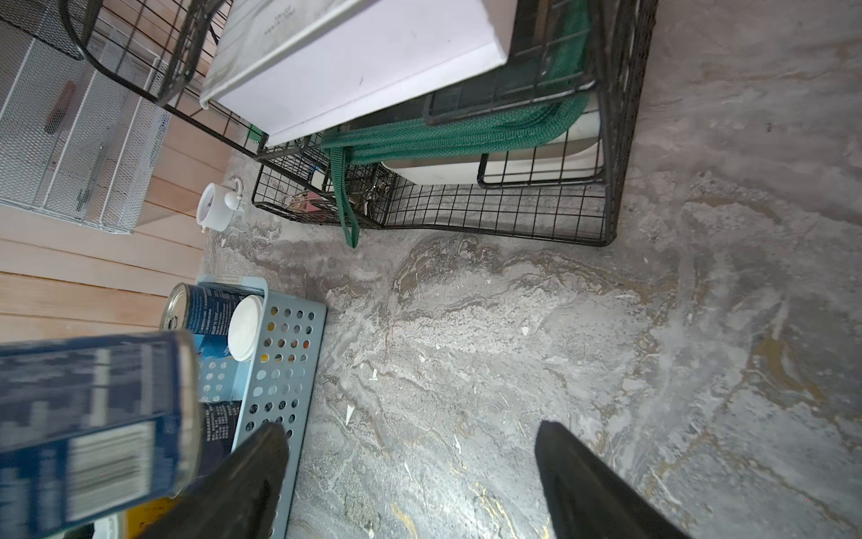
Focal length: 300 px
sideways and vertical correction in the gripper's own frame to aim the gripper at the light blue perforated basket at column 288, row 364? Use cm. Shift 13.8 cm to the left and 14.9 cm down.
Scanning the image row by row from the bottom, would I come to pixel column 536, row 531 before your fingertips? Yes.
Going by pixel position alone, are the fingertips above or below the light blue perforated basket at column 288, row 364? In the picture, the fingertips are below the light blue perforated basket at column 288, row 364.
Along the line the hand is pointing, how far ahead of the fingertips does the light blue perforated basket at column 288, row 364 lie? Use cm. Estimated 18.5 cm.
